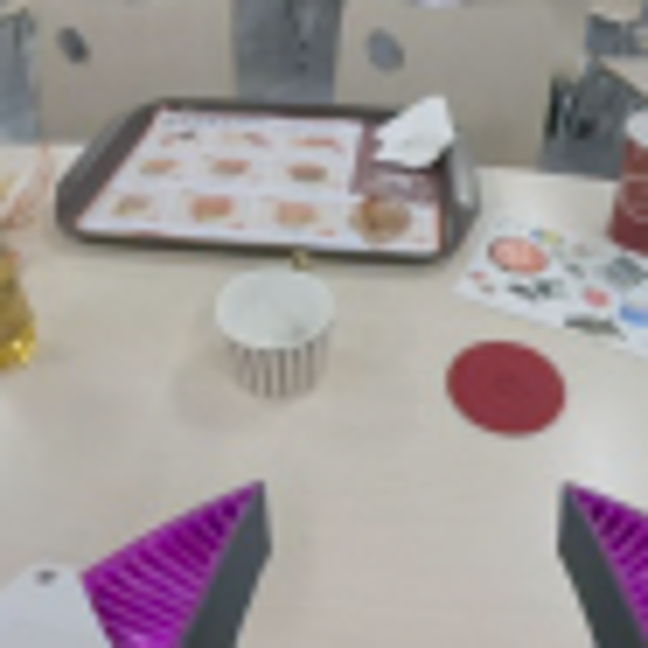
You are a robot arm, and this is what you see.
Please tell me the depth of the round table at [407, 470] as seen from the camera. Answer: About 15.6 in from the camera.
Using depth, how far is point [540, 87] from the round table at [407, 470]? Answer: Somewhere around 29.0 in.
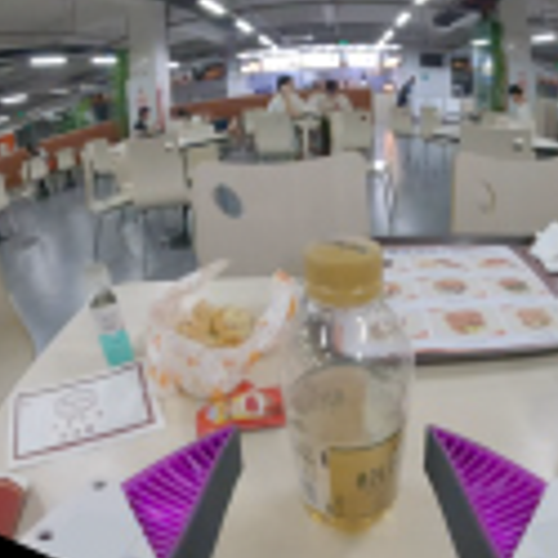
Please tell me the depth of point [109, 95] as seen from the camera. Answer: About 244.5 in from the camera.
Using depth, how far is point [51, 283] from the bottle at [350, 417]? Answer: Somewhere around 120.0 in.
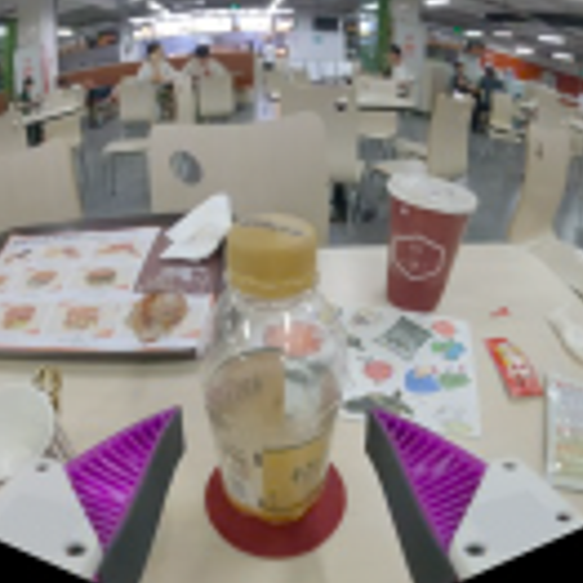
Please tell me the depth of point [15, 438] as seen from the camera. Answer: About 8.3 in from the camera.
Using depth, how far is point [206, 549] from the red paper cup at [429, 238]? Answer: Somewhere around 12.2 in.
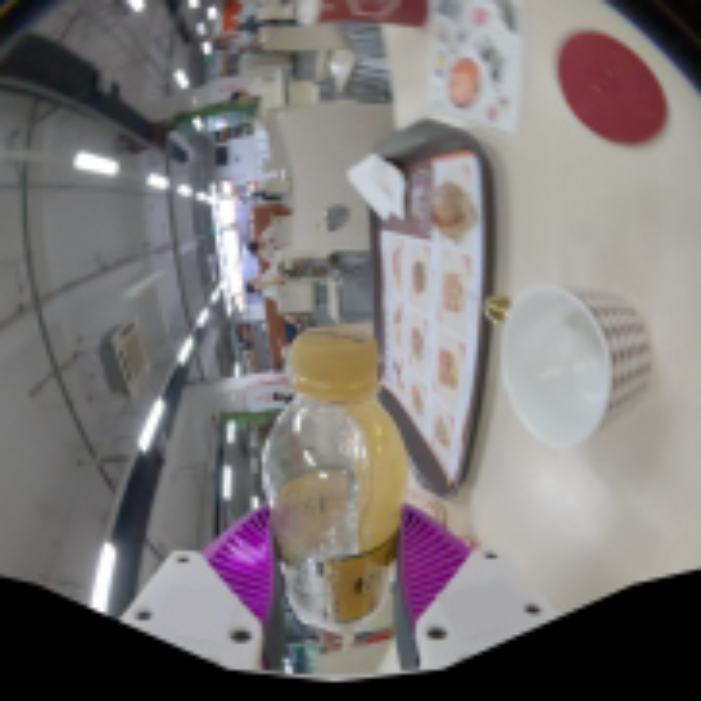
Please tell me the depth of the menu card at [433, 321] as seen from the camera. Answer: About 14.7 in from the camera.
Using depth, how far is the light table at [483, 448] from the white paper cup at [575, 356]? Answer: Somewhere around 6.9 in.
